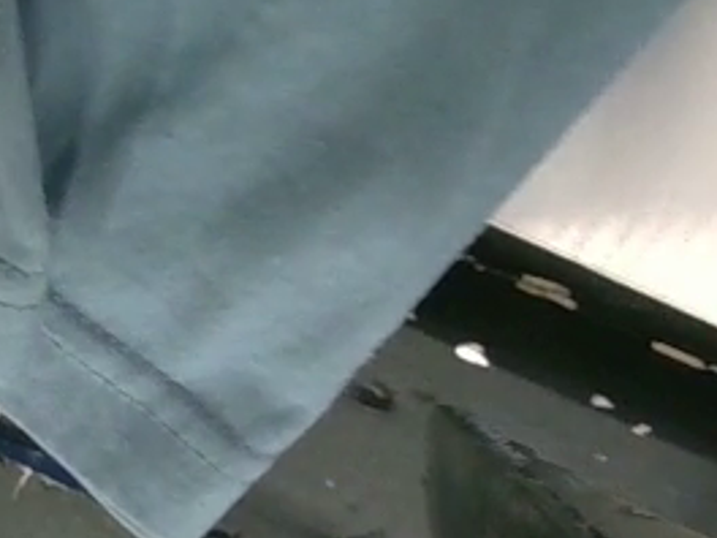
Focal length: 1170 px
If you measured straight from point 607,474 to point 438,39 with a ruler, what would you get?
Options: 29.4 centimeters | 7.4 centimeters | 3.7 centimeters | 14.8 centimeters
7.4 centimeters
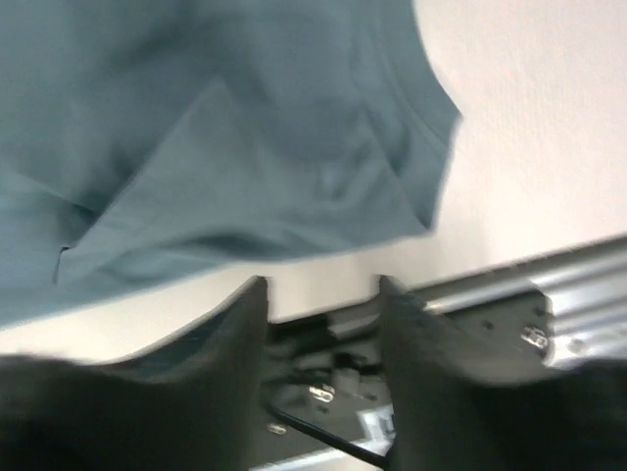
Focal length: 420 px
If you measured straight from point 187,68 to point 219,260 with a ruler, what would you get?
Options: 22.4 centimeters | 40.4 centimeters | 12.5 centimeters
12.5 centimeters
